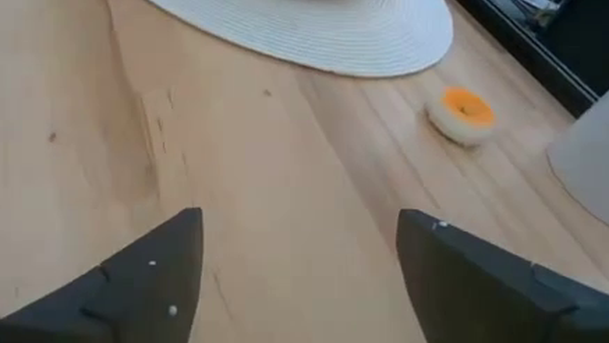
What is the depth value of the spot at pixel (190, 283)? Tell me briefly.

9.0 cm or so.

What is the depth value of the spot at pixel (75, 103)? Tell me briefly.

22.8 cm or so.

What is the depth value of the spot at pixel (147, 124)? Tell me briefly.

23.7 cm or so.

